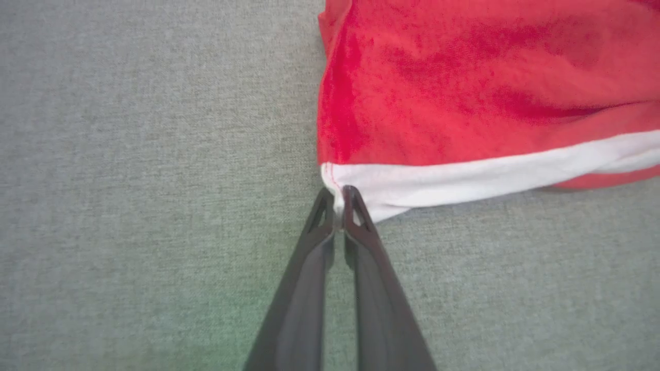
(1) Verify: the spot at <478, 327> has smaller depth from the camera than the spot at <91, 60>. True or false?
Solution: True.
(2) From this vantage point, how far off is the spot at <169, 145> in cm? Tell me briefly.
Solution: It's about 11.6 centimeters away.
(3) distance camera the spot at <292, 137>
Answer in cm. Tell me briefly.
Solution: The depth is 11.7 centimeters.
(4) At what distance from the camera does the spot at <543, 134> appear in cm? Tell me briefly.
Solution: The camera is 11.3 centimeters from the spot at <543, 134>.
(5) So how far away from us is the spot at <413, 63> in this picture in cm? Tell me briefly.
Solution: I'd say 11.9 centimeters.
